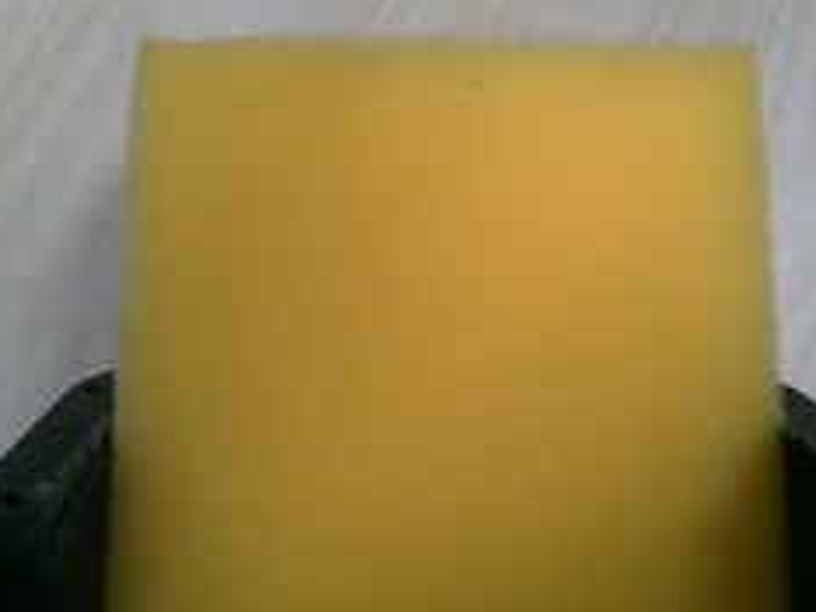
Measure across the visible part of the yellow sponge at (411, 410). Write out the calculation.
Real span ≈ 6.7 cm
Opposite edges: (117, 410), (775, 410)
Span in the image = 775 - 117 = 658 px
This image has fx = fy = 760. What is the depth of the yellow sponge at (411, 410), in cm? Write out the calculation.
Distance from the camera = focal length × real span / span in the image = 760 × 6.7 / 658 = 7.7 cm
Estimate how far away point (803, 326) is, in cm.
12.3
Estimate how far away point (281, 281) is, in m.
0.074
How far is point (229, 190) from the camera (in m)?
0.076
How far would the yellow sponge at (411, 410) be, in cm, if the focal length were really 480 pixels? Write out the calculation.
Distance from the camera = focal length × real span / span in the image = 480 × 6.7 / 658 = 4.9 cm
